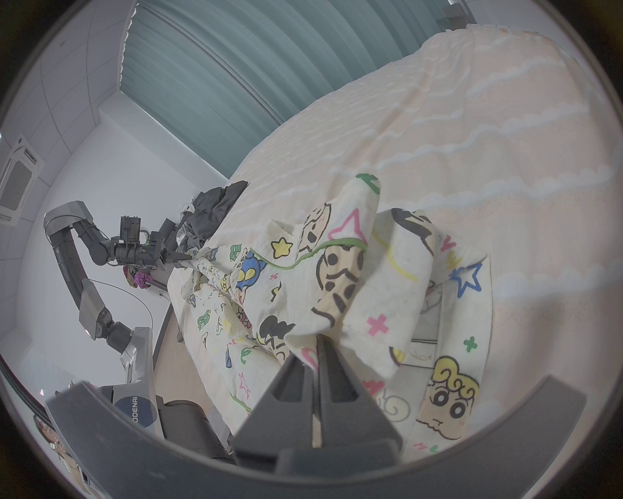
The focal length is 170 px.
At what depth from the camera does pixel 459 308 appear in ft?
0.24

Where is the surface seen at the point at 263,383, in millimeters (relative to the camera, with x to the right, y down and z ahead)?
(-38, 107, 110)

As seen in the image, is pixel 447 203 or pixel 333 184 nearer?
pixel 447 203

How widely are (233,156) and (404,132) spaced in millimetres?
2452

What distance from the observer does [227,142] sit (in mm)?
1798

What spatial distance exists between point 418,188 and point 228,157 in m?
2.61

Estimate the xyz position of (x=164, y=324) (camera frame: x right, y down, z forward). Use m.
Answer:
(-2.271, 1.163, 1.947)

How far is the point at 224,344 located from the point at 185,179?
9.306ft

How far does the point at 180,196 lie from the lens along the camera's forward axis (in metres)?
2.10

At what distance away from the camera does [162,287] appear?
1995mm

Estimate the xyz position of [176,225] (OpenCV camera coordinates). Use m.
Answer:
(-2.074, -0.362, 2.151)

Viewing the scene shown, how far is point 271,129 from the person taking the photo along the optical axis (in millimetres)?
1543

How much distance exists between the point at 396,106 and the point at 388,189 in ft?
0.73

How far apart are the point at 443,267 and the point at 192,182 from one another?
2.95m

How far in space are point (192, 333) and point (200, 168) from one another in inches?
108.31

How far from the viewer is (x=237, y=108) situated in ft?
4.40

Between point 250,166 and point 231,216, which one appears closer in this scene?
point 231,216

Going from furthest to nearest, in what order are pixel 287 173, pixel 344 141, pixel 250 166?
pixel 250 166 → pixel 287 173 → pixel 344 141

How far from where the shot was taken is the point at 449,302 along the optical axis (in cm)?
7.9

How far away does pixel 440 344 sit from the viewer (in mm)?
72

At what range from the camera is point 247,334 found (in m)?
0.17

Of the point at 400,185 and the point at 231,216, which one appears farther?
the point at 231,216

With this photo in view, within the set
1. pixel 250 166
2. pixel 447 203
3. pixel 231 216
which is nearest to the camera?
pixel 447 203
